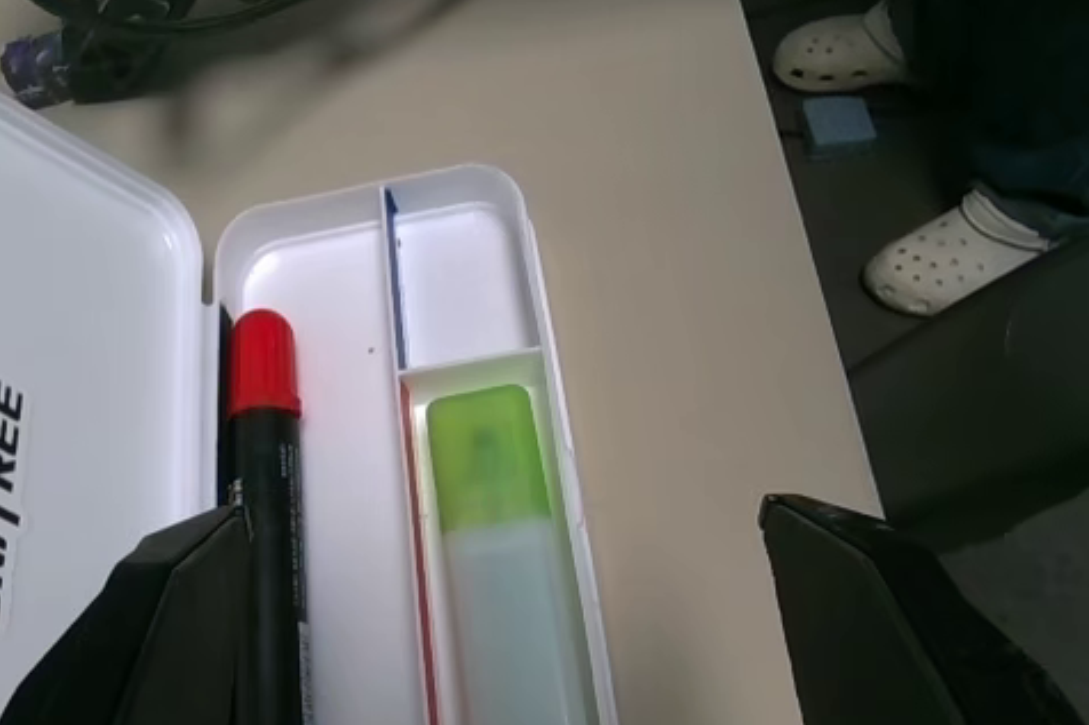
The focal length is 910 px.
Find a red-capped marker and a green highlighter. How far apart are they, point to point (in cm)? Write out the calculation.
Red-capped marker: pixel (271, 696), depth ≈ 19.1 cm
Green highlighter: pixel (511, 577), depth ≈ 21.2 cm
Gap in the image plane ≈ 5.7 cm
Depth gap = 21.2 - 19.1 = 2.1 cm
Distance = sqrt(gap in the image plane^2 + depth gap^2) = sqrt(5.7^2 + 2.1^2) = 6.1 cm
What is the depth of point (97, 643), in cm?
9.1
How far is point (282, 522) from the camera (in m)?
0.21
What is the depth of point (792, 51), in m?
1.09
